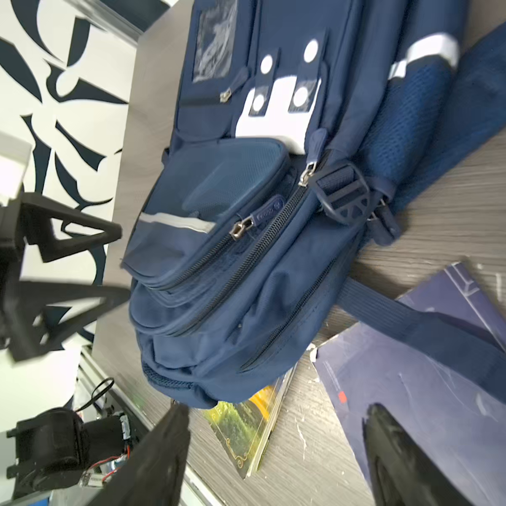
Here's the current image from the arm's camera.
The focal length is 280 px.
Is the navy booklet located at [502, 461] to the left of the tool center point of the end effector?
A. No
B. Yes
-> A. No
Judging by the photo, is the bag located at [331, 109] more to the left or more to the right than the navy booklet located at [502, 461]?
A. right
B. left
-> B. left
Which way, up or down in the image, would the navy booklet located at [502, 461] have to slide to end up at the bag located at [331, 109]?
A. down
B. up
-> B. up
